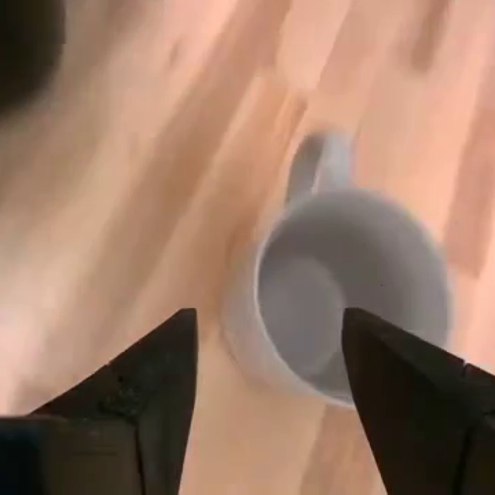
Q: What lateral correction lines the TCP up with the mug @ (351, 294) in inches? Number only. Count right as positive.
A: 2.8
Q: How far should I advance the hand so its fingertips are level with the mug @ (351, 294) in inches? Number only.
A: 7.0
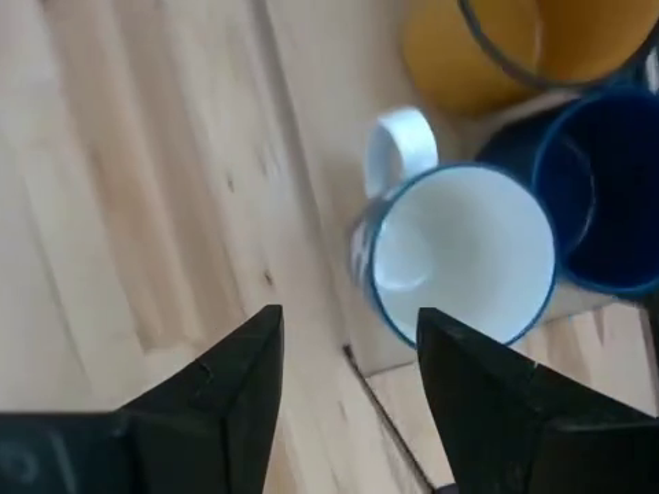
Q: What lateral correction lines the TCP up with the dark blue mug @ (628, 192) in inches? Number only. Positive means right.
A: 6.9
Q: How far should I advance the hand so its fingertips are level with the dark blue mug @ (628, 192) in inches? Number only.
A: 6.2
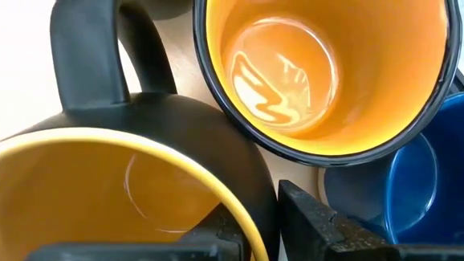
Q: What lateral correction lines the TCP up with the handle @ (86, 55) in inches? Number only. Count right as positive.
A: -2.1
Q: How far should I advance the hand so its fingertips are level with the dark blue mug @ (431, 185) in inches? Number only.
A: 3.3
